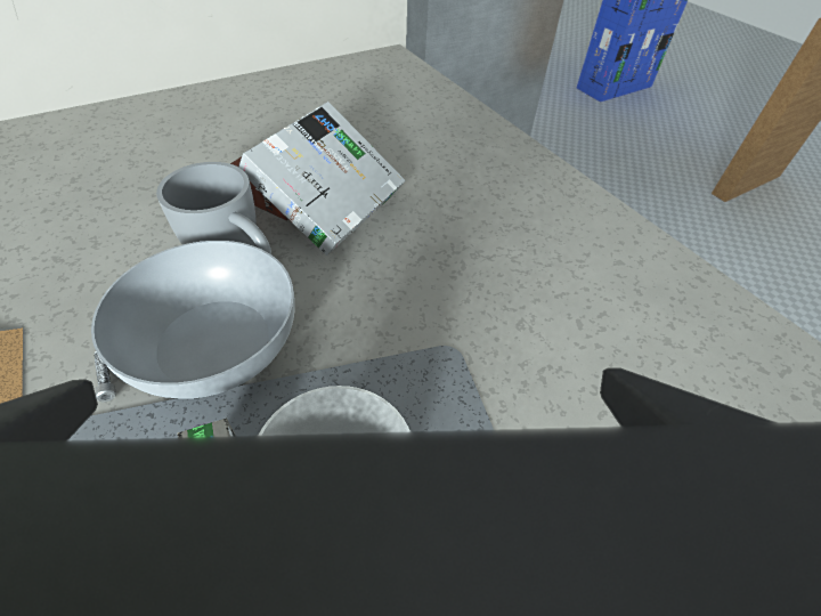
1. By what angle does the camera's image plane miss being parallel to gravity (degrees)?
49
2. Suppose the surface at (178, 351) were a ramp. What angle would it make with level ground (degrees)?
0
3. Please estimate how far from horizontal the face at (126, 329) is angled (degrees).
58
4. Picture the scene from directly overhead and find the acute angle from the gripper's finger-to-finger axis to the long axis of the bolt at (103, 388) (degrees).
64
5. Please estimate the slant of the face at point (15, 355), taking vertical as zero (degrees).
76
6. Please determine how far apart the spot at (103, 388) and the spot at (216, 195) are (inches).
8
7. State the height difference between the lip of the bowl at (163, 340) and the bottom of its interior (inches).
2
